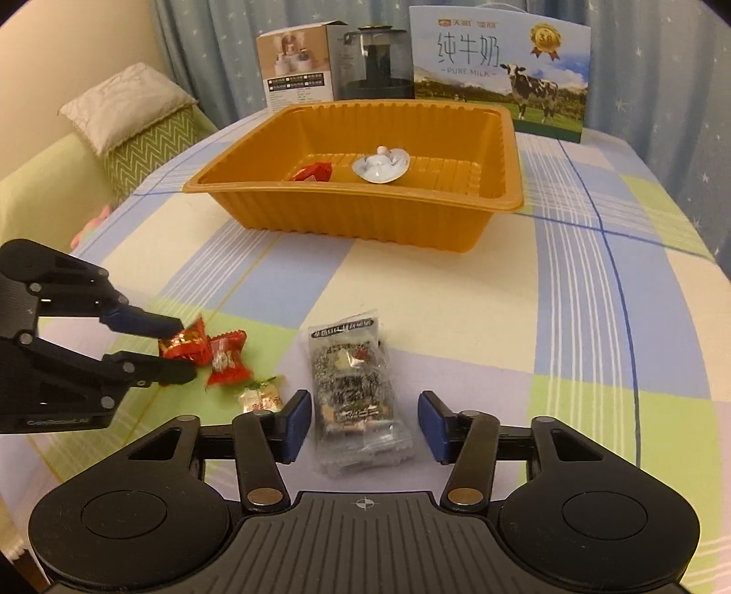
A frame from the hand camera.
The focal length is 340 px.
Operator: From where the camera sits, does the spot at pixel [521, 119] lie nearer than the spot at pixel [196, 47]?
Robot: yes
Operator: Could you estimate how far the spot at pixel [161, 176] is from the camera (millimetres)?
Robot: 460 millimetres
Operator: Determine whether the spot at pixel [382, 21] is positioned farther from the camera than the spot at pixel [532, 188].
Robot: yes
